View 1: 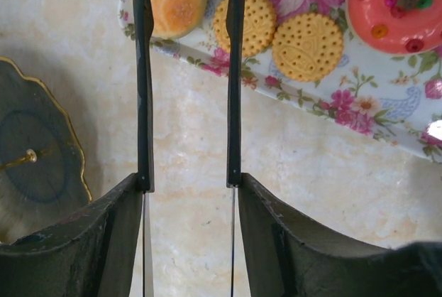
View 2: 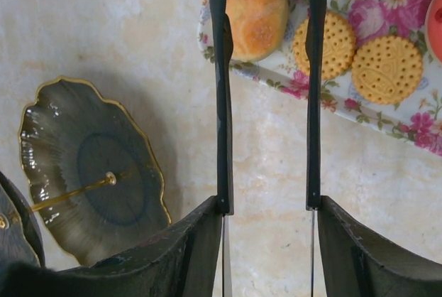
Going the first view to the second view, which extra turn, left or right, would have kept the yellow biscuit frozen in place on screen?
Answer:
Right.
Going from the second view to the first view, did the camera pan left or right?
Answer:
Right.
